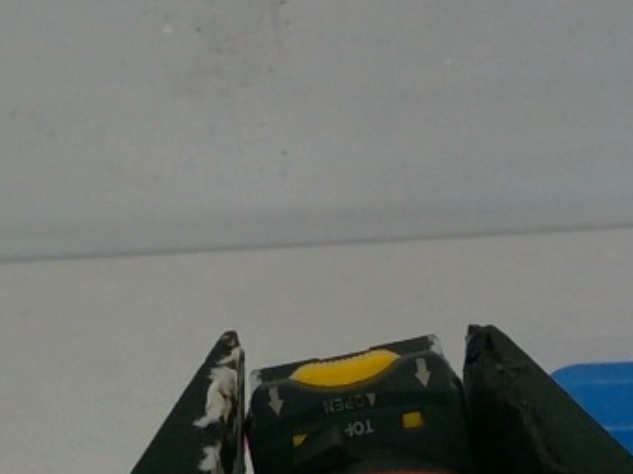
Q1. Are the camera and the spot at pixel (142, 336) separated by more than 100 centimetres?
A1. nope

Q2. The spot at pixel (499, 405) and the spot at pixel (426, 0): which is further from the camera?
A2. spot at pixel (426, 0)

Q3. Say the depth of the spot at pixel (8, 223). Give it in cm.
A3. 56.8

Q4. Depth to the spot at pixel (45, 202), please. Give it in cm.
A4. 56.2

